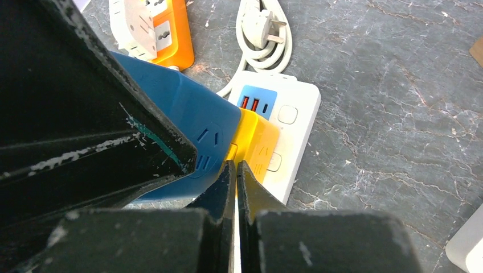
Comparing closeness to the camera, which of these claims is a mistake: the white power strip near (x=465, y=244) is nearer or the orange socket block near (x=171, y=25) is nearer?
the orange socket block is nearer

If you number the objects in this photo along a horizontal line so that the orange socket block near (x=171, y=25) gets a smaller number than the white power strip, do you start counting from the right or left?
left

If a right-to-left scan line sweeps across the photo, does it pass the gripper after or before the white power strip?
after

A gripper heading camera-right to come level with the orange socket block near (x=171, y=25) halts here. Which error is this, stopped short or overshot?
overshot

